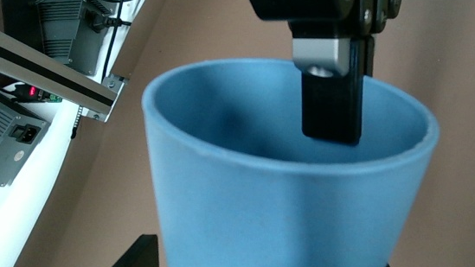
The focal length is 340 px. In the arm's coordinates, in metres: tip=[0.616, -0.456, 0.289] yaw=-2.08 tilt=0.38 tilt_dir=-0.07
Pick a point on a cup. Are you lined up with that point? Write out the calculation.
Cup: pixel (281, 221)
Going straight down, the gripper lands at: (258, 243)
Error right in the image ~ 0.026 m
Error up in the image ~ 0.013 m
Image right, in the arm's axes = (cos(yaw), sin(yaw)) = (cos(-2.08), sin(-2.08)) = (-0.487, -0.873)
Image up, in the arm's axes = (-sin(yaw), cos(yaw)) = (0.873, -0.487)
Move = error right * image right + error up * image up = 0.026 * (-0.487, -0.873) + 0.013 * (0.873, -0.487) = (-0.001, -0.029) m
Target = tip + move = (0.616, -0.456) + (-0.001, -0.029) = (0.615, -0.485) m
Distance to move = sqrt((-0.001)**2 + (-0.029)**2) = 0.029 m
Lined up (within 0.02 m)? 0.029 >= 0.02, so no
